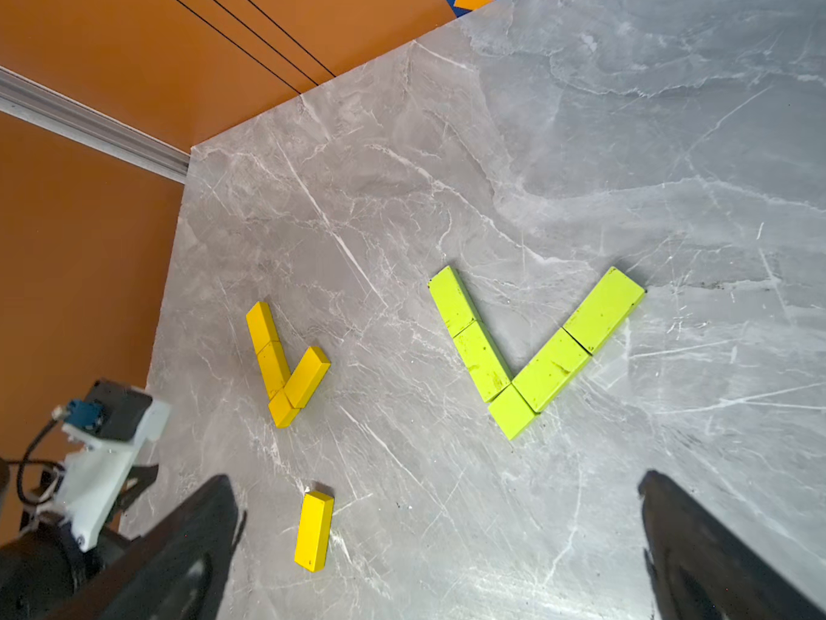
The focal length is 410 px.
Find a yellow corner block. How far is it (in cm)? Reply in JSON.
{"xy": [311, 370], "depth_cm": 46.9}
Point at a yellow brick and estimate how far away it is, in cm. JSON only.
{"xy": [485, 365], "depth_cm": 35.8}
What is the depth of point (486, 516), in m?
0.342
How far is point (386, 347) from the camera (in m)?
0.438
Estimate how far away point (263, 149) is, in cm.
65.8
